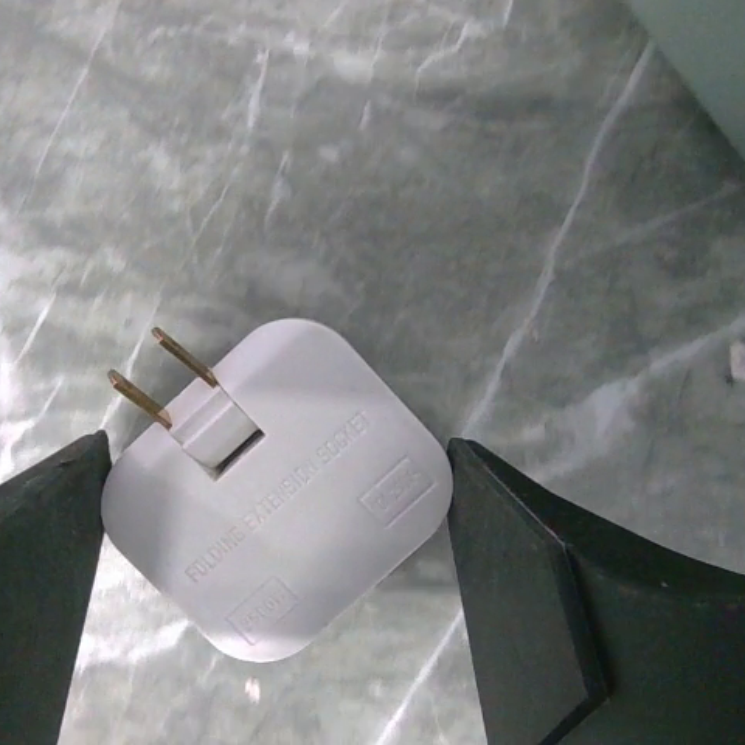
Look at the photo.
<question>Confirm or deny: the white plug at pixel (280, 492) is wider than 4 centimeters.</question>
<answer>Yes</answer>
